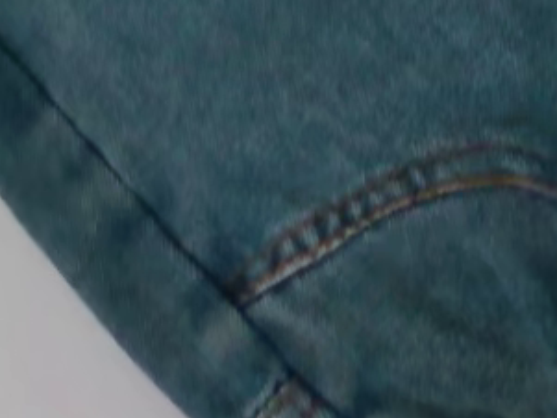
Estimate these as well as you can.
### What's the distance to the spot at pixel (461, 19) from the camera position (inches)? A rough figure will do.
10 in

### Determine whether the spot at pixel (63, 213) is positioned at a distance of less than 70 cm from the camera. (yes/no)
yes

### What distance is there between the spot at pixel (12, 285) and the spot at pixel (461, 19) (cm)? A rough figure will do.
13 cm

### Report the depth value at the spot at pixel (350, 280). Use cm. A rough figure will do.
26 cm

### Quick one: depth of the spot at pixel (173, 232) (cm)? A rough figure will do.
27 cm

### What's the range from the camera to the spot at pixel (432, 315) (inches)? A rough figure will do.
10 in

